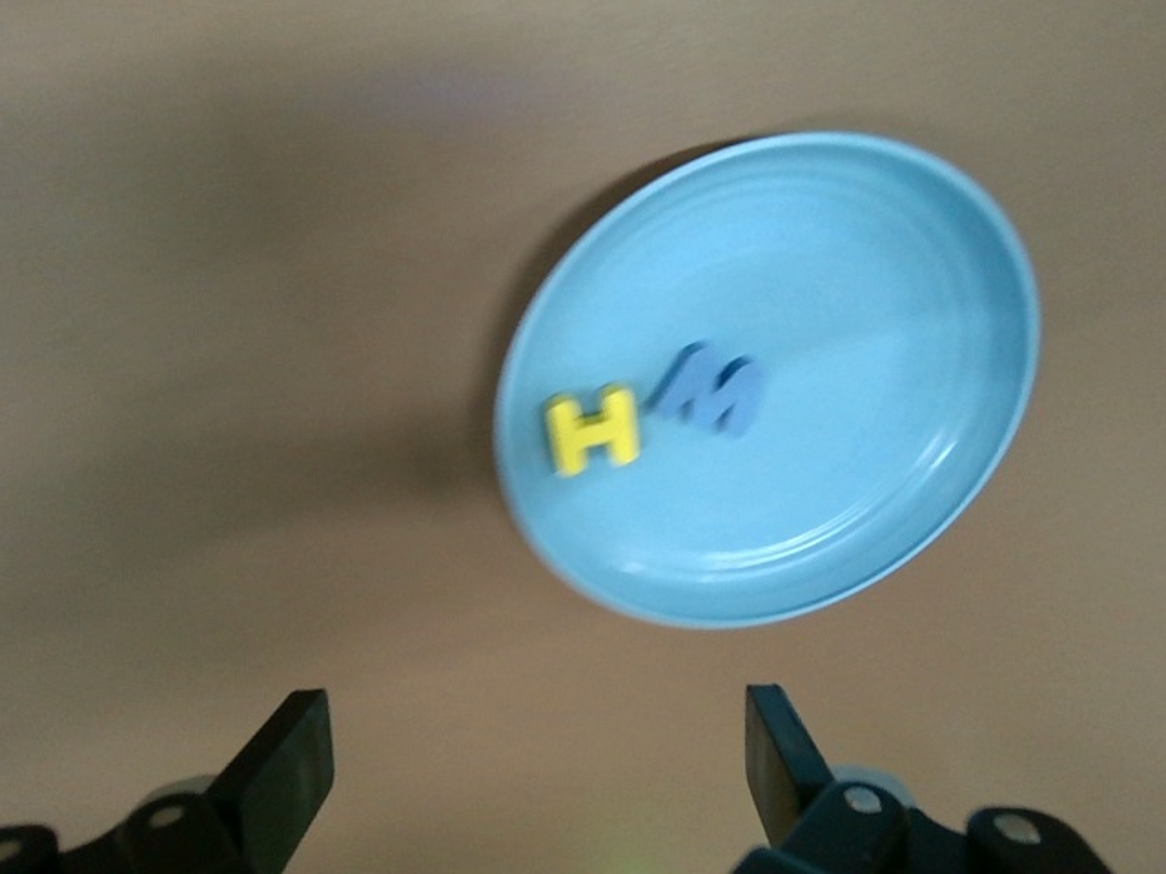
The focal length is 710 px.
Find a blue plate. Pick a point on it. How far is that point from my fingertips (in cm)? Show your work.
Where the fingertips would meet: at (540, 696), depth ~ 16.4 cm
Blue plate: at (844, 264), depth ~ 24.7 cm
Forward = object depth - fingertip depth = 24.7 - 16.4 = 8.3 cm
Right of the fingertips ~ 10.1 cm
Down from the fingertips ~ -12.1 cm
Distance = sqrt(forward**2 + right**2 + down**2) = sqrt(8.3**2 + 10.1**2 + (-12.1)**2) = 17.8 cm
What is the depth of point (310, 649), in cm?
31.0
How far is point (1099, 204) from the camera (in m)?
0.254
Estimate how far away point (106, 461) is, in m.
0.252
